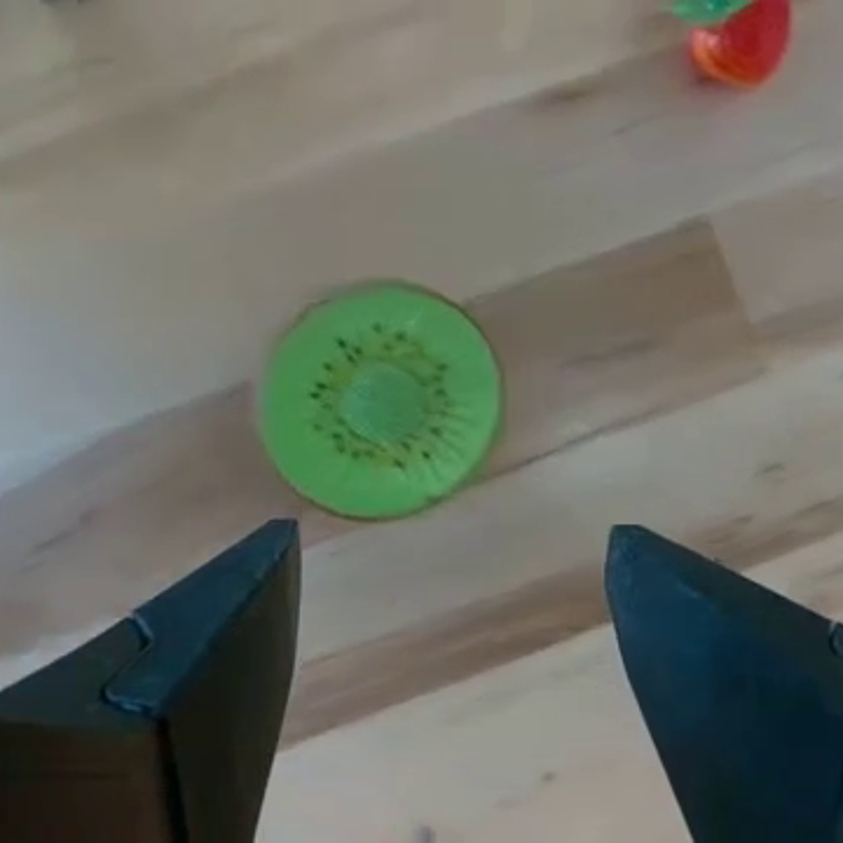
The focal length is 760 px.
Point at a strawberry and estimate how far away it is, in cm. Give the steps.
Pixel: (741, 36)
Opposite edges: (689, 43), (787, 43)
Span in the image = 787 - 689 = 98 px
Physical span ≈ 2.3 cm
Depth = focal length × physical span / span in the image = 760 × 2.3 / 98 = 17.8 cm
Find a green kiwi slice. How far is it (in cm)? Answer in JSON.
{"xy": [378, 432], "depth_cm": 15.3}
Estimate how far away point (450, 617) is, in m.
0.185
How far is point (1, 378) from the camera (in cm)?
18.0
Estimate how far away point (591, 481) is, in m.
0.189
